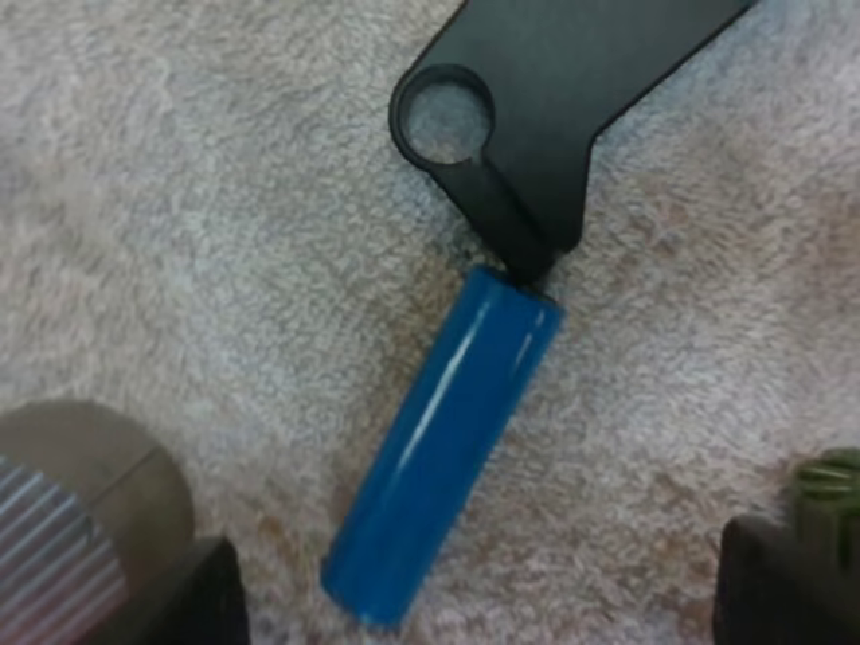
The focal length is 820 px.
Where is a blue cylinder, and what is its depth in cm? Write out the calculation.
Pixel: (500, 328)
Edges: (349, 610), (519, 290)
Span in the image = √((519 - 349)² + (610 - 290)²) = 362 px
Physical span ≈ 6.4 cm
Depth = focal length × physical span / span in the image = 820 × 6.4 / 362 = 14.5 cm
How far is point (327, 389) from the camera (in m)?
0.153
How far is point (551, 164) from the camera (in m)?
0.132
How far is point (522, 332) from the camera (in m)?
0.136
